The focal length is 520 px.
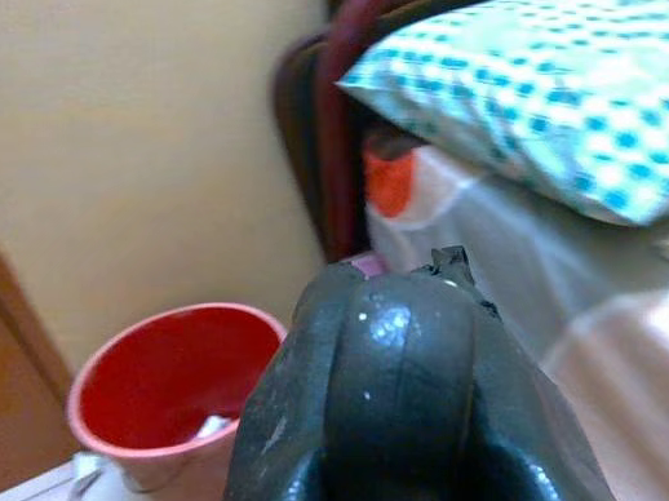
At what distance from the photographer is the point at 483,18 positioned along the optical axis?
0.555 metres

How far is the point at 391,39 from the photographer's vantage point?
607mm

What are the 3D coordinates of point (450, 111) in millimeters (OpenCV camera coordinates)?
(115, -137, 518)

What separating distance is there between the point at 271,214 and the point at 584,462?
82.8 centimetres

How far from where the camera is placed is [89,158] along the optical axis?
72.3 centimetres

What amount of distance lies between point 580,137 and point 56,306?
758 mm

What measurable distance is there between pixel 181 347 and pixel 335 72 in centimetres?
51.2

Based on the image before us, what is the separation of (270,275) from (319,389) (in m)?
0.870

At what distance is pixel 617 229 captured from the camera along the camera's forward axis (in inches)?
16.88

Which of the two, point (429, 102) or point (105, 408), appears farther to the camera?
point (105, 408)

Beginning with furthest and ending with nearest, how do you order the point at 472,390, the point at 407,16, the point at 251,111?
the point at 251,111
the point at 407,16
the point at 472,390

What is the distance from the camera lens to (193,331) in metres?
0.872

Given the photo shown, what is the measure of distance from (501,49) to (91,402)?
700 millimetres

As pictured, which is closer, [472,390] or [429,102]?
[472,390]

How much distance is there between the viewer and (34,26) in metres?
0.631

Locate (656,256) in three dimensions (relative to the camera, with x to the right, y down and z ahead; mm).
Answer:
(255, 4, 408)

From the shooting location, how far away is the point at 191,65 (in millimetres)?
713

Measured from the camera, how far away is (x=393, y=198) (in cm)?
65.2

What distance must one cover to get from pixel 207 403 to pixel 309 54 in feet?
1.994

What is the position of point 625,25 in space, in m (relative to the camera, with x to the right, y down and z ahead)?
(0.271, -0.209, 0.481)

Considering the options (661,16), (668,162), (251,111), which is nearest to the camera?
(668,162)

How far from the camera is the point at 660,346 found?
373 mm

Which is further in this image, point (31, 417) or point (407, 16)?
point (31, 417)
